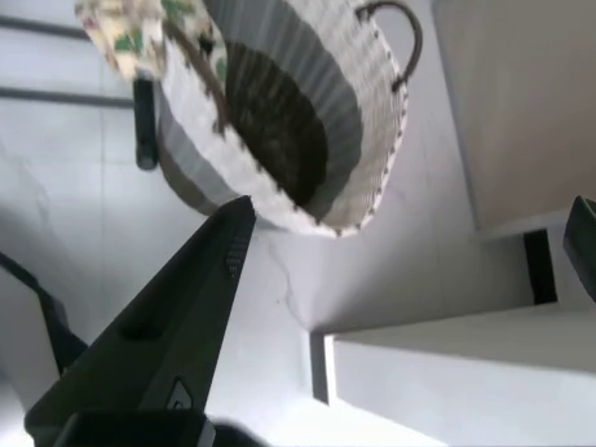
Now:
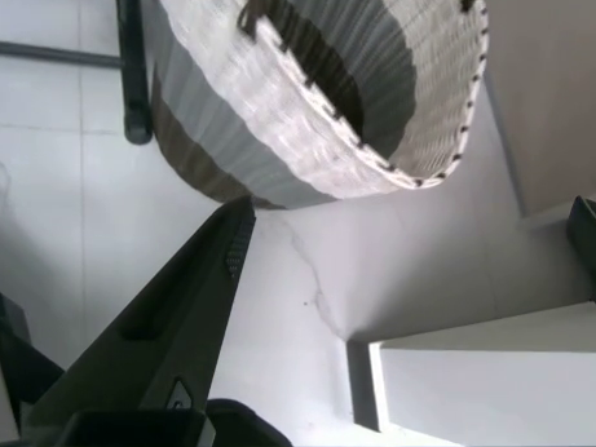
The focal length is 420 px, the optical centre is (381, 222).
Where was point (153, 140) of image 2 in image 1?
[158, 167]
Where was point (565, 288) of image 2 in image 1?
[513, 293]
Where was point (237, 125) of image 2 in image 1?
[217, 177]
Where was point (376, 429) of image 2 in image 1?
[327, 403]
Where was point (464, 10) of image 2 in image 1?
[393, 92]
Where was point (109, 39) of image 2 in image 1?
[125, 86]
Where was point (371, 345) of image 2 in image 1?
[326, 337]
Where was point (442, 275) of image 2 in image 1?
[398, 280]
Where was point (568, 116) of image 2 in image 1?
[515, 147]
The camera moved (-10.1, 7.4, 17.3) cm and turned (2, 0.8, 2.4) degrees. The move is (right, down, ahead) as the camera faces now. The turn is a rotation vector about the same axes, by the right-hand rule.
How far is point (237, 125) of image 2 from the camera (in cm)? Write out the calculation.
Same point in image 1: (217, 177)
Lens distortion: small
With the camera's turn undone = (217, 177) rotated by (-2, -0.8, -2.4) degrees = (209, 199)
Parallax in y = 199 - 125 = 74 px
Pixels from centre = 199 - 222 = -23 px
Depth = (focal length × move down - pixels from centre × move ahead) / parallax = (420 × 7.4 - (-23) × 17.3) / 74 = (3108 - (-397.9)) / 74 = 3505.9 / 74 = 47.4 cm
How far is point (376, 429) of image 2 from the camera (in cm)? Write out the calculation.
Same point in image 1: (327, 403)
Lens distortion: small
With the camera's turn undone = (327, 403) rotated by (-2, -0.8, -2.4) degrees = (328, 423)
Parallax in x = 328 - 376 = -48 px
Pixels from centre = 328 - 381 = -53 px
Depth = (focal length × move right - pixels from centre × move ahead) / parallax = (420 × (-10.1) - (-53) × 17.3) / (-48) = (-4242 - (-916.9)) / (-48) = -3325.1 / (-48) = 69.3 cm
